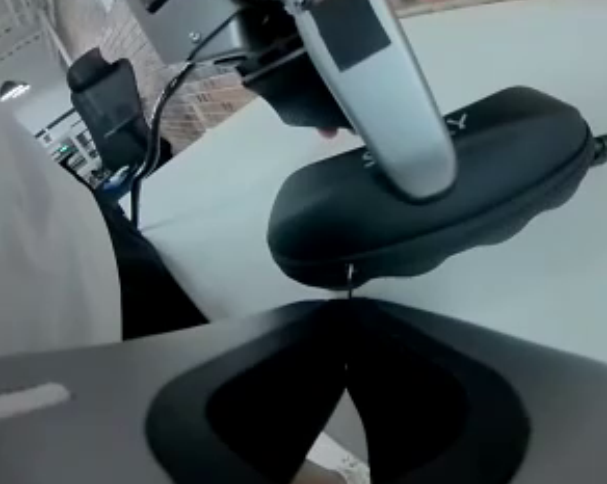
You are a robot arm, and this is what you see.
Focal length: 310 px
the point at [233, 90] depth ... 123.0 cm.
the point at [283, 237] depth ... 13.4 cm.
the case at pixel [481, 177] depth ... 9.9 cm.
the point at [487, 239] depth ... 11.1 cm.
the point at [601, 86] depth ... 15.1 cm.
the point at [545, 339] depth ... 10.3 cm.
